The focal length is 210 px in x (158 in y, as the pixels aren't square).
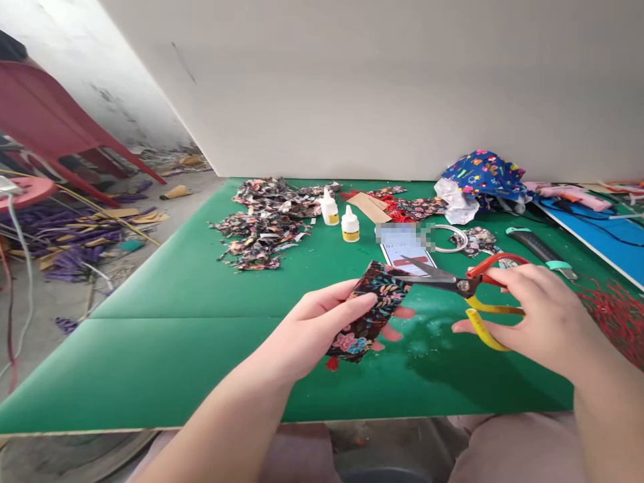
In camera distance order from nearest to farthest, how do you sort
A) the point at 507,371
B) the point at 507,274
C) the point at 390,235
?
the point at 507,274, the point at 507,371, the point at 390,235

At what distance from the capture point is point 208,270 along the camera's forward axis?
38.6 cm

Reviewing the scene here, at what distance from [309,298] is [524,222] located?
488mm

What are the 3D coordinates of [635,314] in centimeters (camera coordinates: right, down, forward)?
(45.1, 14.4, 19.4)

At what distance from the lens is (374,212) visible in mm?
435

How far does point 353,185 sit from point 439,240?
292 mm

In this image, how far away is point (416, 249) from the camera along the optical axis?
338mm

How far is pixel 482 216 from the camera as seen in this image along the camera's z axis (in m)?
0.388

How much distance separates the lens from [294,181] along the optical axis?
57.6cm

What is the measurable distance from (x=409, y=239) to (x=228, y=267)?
0.305 metres

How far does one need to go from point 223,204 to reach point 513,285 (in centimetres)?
54.3

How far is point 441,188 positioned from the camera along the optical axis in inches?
17.32

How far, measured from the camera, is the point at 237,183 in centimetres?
57.7

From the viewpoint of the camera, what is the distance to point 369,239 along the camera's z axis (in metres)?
0.381

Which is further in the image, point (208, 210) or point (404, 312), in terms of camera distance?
point (208, 210)

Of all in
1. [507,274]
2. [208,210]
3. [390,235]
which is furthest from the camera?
[208,210]

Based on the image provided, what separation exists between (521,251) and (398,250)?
0.235m

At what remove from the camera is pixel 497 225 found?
1.183 feet

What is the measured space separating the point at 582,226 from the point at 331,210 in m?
0.503

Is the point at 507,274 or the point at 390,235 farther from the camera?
the point at 390,235

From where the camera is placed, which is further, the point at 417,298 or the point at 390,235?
the point at 390,235

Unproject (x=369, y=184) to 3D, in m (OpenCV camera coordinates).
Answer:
(0.124, -0.194, 0.529)

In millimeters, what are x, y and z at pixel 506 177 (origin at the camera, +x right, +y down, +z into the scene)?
(382, -180, 357)
